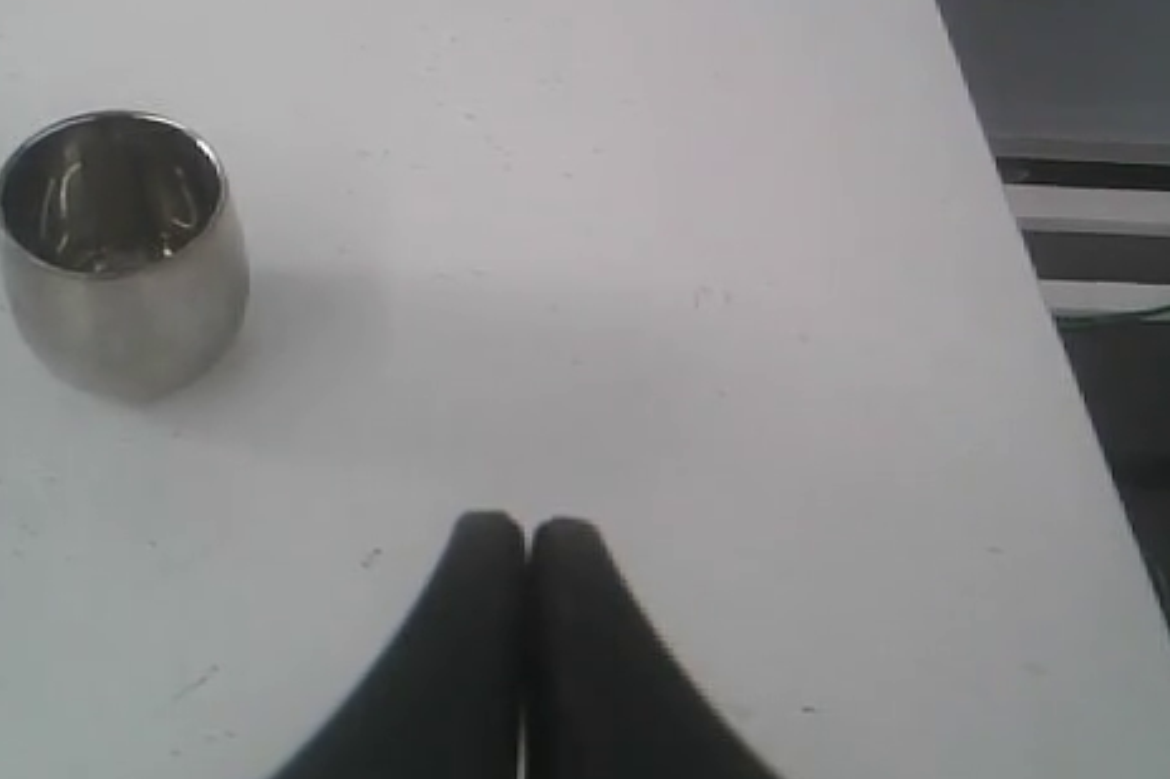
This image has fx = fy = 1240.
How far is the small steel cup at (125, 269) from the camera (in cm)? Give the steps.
Physical span ~ 9.2 cm
Endpoints: (86, 114), (157, 395)
Apparent span = sqrt((157 - 86)**2 + (395 - 114)**2) = 290 px
Distance from the camera = focal length * physical span / apparent span = 1240 * 9.2 / 290 = 39.3 cm
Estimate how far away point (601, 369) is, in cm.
44.8
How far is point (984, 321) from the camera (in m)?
0.481
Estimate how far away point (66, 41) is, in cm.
52.1
